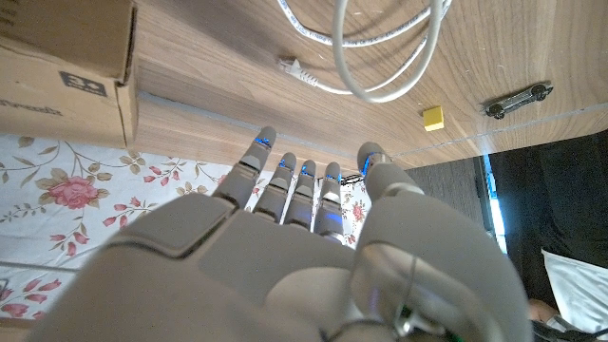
Operator: Is it point (x=213, y=21) or point (x=543, y=237) that's closer to the camera?
Robot: Point (x=213, y=21) is in front.
Operator: Depth of point (x=510, y=165) from the viewer (inches)?
Robot: Roughly 54.6 inches.
Operator: How far is point (x=487, y=87) from me, looking through this camera (inches)?
Robot: Its depth is about 11.5 inches.
Operator: How far does the camera sit from point (x=71, y=42) (inches)?
Robot: Point (x=71, y=42) sits about 5.1 inches away.
Operator: How far into the scene is point (x=73, y=218), counting from the camera (inches)?
Robot: I'd say 15.8 inches.
Operator: Compute the norm of the vector from point (x=71, y=42) to point (x=510, y=165). Give it in inches.
Robot: Roughly 76.3 inches in a straight line.
